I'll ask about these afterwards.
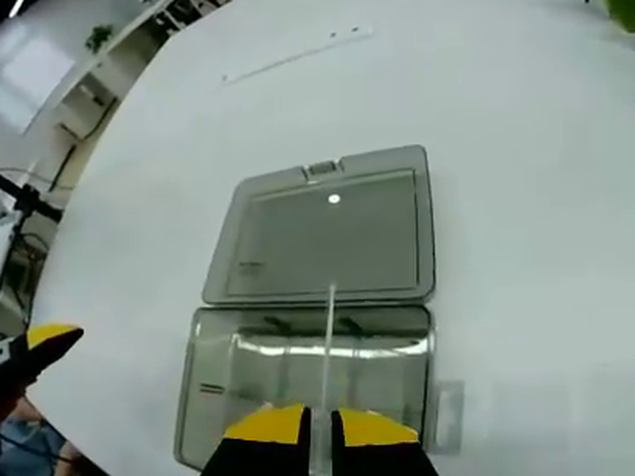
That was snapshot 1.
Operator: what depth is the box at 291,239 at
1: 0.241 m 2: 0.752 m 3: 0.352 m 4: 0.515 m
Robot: 1
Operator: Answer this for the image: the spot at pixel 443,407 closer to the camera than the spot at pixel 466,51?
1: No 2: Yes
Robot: 2
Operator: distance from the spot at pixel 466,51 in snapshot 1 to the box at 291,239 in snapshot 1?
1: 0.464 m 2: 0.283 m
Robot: 2
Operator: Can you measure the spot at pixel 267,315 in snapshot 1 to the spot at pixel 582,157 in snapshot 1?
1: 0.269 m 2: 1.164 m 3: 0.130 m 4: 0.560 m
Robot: 1
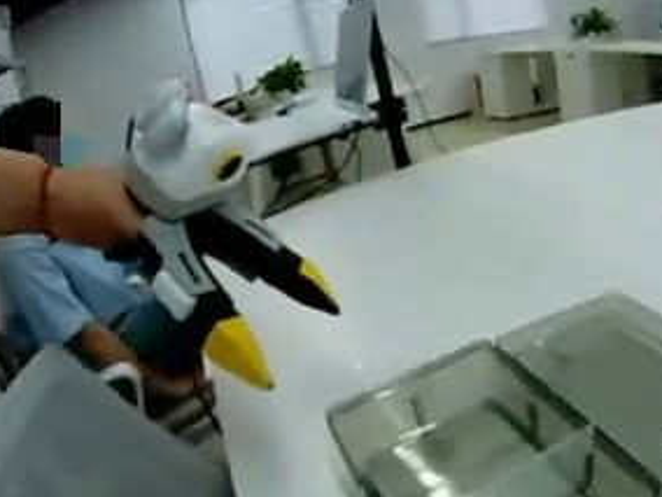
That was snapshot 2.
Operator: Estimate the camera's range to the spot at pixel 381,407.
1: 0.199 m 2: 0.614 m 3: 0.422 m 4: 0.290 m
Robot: 4
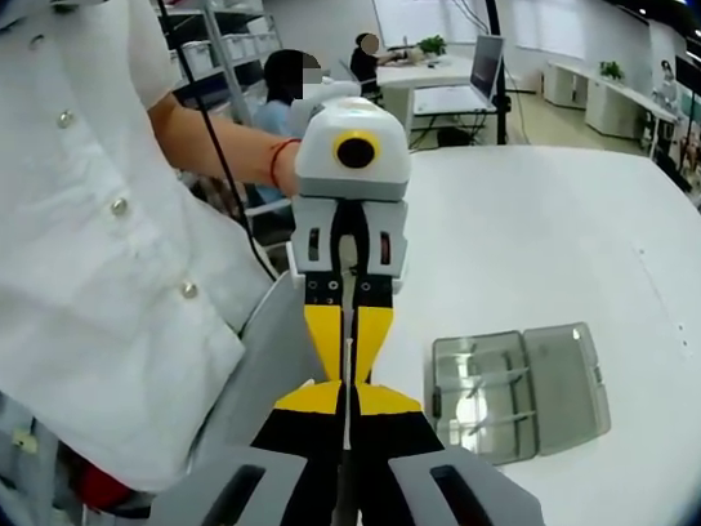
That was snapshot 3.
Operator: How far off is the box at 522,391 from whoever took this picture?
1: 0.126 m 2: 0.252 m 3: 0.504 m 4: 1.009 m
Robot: 2
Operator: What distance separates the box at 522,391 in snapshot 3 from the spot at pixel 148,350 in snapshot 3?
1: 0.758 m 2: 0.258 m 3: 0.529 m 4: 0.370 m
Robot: 4
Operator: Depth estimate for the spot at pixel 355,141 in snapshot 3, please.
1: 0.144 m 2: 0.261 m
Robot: 1
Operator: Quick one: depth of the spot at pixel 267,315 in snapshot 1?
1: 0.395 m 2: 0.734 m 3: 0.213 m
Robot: 3
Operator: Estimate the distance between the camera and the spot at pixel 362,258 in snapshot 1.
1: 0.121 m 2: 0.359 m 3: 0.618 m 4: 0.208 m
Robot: 4
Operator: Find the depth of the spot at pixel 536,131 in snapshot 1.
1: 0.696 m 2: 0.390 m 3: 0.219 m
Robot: 3
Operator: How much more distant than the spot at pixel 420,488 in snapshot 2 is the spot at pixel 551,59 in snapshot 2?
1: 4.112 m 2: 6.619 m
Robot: 1
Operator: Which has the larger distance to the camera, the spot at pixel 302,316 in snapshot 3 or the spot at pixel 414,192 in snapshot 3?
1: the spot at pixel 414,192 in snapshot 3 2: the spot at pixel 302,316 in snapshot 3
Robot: 1
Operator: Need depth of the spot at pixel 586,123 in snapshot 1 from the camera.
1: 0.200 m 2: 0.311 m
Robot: 1
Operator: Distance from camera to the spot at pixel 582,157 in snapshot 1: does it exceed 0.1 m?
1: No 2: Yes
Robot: 2
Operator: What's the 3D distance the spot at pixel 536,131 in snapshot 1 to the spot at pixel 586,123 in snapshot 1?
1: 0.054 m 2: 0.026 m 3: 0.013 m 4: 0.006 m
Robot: 1
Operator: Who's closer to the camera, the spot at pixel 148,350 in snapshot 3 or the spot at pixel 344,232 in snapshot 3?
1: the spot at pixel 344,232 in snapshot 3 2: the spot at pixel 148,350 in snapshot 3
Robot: 2
